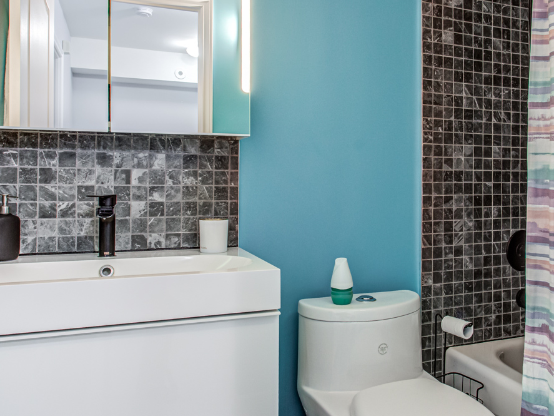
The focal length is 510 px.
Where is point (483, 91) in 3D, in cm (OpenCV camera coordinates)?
(83, -47, 197)

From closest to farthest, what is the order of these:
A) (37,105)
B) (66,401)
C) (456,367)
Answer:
(66,401) → (37,105) → (456,367)

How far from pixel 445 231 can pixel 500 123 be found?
0.51 metres

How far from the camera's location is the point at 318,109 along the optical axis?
5.92ft

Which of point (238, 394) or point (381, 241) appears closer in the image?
point (238, 394)

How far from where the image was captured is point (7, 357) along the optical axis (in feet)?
3.86

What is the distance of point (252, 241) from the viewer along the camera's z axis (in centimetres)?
177

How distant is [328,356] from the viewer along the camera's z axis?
1621 mm

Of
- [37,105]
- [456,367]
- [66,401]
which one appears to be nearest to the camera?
[66,401]

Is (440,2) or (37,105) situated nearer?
(37,105)

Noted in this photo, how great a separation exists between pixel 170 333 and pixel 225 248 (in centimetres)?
42

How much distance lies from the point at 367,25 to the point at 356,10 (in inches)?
2.6

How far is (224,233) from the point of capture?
1.65 meters

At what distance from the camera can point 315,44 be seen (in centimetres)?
179

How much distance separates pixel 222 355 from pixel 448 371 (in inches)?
40.1

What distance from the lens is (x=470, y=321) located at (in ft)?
6.53

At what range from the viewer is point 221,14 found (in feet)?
5.27

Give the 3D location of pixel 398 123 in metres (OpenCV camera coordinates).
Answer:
(0.47, -0.32, 1.90)

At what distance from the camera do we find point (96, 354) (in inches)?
48.7

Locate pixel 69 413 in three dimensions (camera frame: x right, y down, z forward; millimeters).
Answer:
(-463, 461, 1225)

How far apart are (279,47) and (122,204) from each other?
738mm

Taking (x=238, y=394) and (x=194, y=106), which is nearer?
(x=238, y=394)

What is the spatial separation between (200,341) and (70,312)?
308mm
